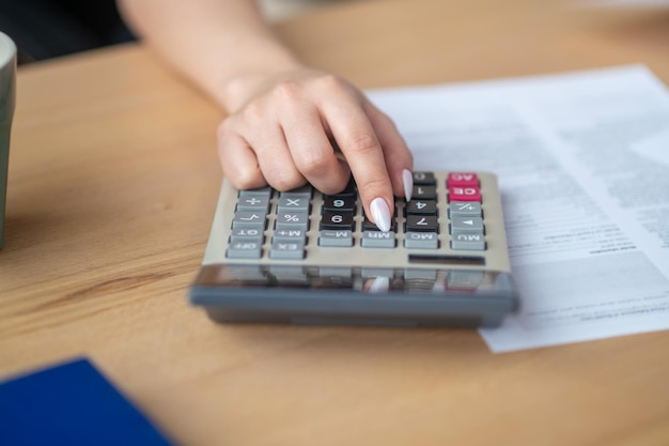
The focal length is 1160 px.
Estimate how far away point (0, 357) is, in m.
0.527
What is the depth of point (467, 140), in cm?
69.0
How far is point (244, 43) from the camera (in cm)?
73.4
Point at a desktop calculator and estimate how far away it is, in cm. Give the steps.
Location: (360, 258)
Endpoints: (203, 261), (504, 255)
Size in pixels = sqrt((504 - 203)^2 + (261 - 255)^2) = 301 px
Real size: about 14.3 cm
Depth = focal length * real size / size in pixels = 1160 * 14.3 / 301 = 55.1 cm
